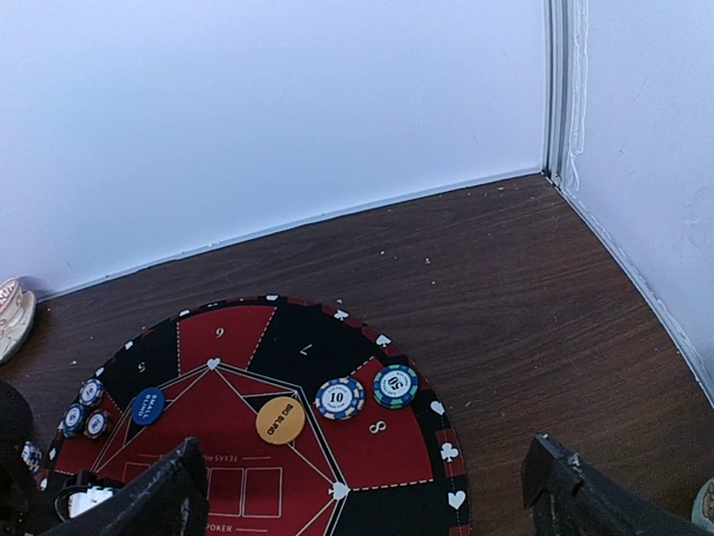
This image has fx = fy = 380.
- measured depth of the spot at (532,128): 50.8 cm.
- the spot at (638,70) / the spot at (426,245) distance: 33.3 cm.
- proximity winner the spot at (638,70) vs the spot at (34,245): The spot at (638,70).
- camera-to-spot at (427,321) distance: 37.9 cm.
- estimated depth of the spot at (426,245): 46.1 cm.
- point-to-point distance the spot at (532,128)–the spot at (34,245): 89.2 cm.
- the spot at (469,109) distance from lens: 48.3 cm.
